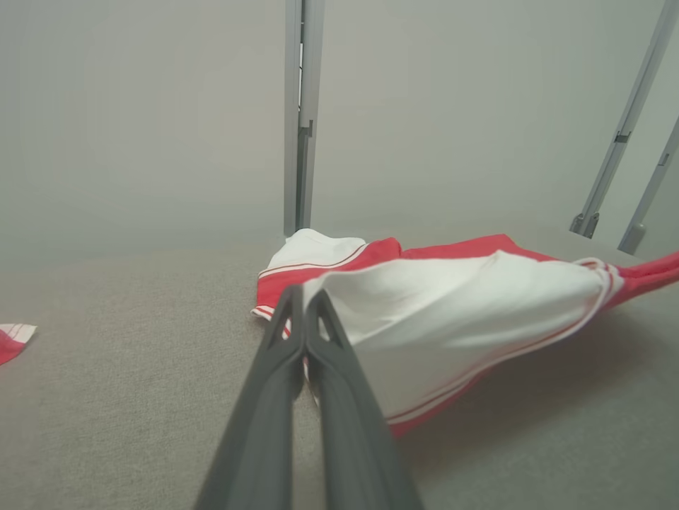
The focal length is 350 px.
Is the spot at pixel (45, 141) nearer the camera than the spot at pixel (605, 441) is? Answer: no
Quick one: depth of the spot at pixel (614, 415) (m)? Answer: ~0.279 m
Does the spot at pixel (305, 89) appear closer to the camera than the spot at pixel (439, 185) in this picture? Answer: yes
